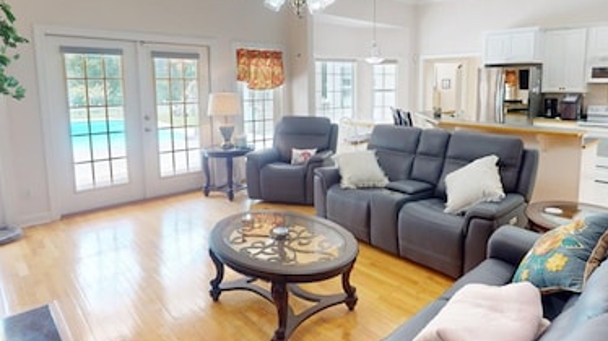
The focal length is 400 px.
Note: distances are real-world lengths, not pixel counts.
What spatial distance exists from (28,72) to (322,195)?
121 inches

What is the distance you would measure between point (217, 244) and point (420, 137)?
6.89ft

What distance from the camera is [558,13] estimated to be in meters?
5.42

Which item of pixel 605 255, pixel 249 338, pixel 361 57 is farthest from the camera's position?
pixel 361 57

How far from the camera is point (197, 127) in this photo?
5.33 m

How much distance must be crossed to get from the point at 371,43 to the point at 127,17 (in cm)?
461

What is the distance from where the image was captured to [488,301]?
1348 millimetres

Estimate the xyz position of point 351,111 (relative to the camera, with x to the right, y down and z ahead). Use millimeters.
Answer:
(1021, -1225, 7892)

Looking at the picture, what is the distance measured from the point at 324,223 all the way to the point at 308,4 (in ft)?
5.03

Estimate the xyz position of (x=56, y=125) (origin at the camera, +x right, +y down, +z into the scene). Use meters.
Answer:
(-2.48, -0.49, 4.39)

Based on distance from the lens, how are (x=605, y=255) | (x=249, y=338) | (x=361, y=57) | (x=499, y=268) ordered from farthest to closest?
(x=361, y=57) → (x=249, y=338) → (x=499, y=268) → (x=605, y=255)

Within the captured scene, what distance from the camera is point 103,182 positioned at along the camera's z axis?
4.83 m

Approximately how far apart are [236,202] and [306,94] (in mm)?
1868

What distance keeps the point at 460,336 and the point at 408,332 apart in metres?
0.45

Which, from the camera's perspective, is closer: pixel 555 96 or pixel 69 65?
pixel 69 65

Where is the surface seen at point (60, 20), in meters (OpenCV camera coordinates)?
(-2.38, -1.53, 4.16)

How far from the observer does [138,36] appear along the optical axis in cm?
459

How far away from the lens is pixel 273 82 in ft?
18.5

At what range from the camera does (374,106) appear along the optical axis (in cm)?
793

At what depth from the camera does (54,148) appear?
14.5 ft

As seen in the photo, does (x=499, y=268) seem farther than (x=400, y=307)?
No

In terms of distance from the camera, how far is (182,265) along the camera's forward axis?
3.39 m

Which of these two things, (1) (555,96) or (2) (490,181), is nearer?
(2) (490,181)
